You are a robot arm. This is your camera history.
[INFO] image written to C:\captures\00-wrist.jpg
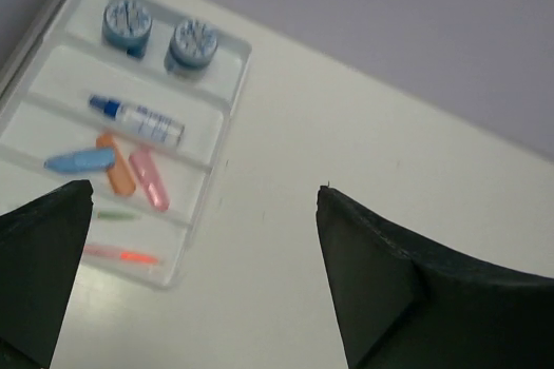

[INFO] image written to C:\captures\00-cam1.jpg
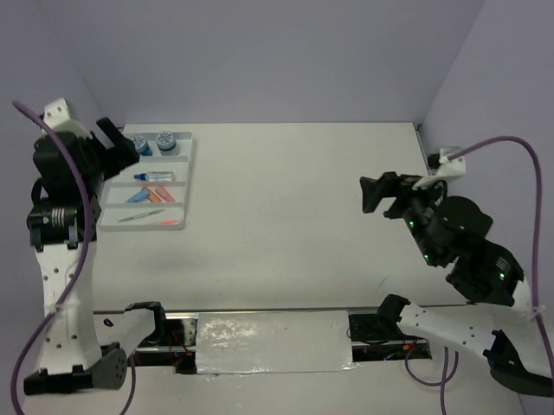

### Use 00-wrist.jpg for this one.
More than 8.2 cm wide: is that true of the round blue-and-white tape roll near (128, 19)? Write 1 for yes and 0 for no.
0

